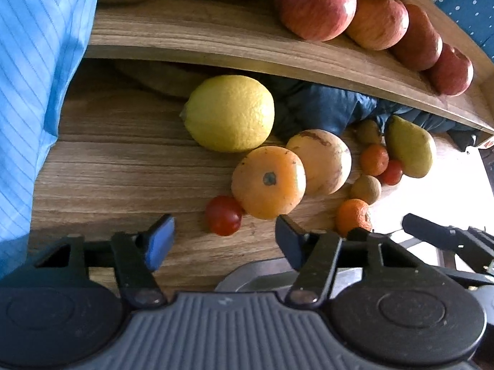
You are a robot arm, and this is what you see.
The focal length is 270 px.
**gripper aperture needed for the cherry tomato seen at (x=224, y=213) in centimeters? Reply in plain English.**
roughly 2.4 cm

**Is the lemon more than 15 cm wide, edge to edge? (Y/N)**
N

**How wide should I open the fingers to get around the orange persimmon-like fruit seen at (x=268, y=181) in centimeters? Reply in plain English.**
4.8 cm

**Where along the depth axis is the cherry tomato seen at (x=224, y=213), counting from the camera in centimeters? Reply in plain English.**
It's 16.1 cm away.

**what depth is the lemon at
Report lengths in centimeters. Reply in plain English.**
About 16.2 cm.

